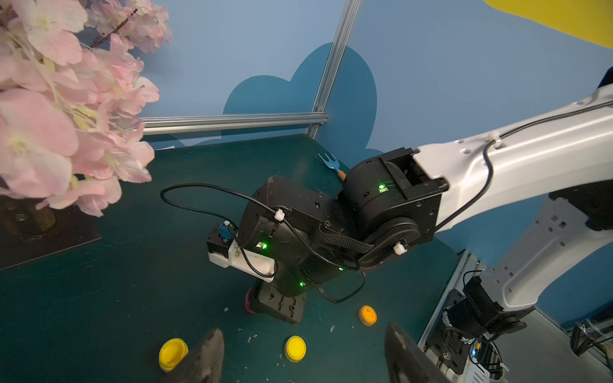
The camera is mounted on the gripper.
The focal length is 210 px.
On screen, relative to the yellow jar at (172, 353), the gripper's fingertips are higher.
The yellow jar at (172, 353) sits 27.8 centimeters from the camera.
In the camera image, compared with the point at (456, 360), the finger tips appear higher.
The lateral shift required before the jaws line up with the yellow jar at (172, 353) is 16.8 centimeters to the left.
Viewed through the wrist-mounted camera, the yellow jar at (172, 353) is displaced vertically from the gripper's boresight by 19.3 centimeters down.
